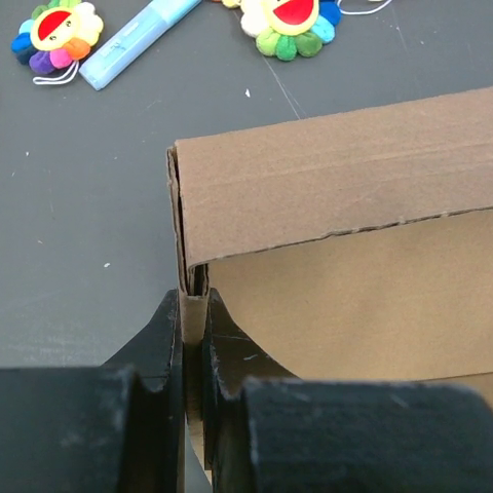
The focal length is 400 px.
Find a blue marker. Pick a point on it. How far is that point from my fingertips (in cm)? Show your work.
Where the fingertips would meet: pixel (194, 299), depth ≈ 14.9 cm
Blue marker: pixel (160, 14), depth ≈ 29.5 cm
Forward = object depth − fingertip depth = 29.5 − 14.9 = 14.6 cm
Right of the fingertips ≈ -2.4 cm
Down from the fingertips ≈ -19.1 cm
Distance = √(forward² + right² + down²) = √(14.6² + (-2.4)² + (-19.1)²) = 24.2 cm
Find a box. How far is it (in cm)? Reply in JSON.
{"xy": [332, 213], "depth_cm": 10.0}
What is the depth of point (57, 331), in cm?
26.6
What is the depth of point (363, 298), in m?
0.19
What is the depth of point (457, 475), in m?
0.03
